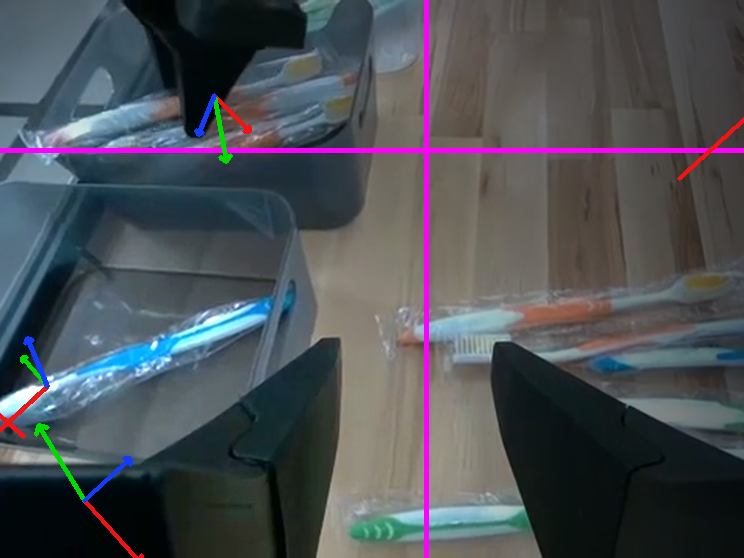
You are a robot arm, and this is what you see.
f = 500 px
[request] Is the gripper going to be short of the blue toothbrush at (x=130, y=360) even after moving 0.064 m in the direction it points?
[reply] yes
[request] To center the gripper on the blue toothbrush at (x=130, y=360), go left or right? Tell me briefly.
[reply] Left, no doubt.
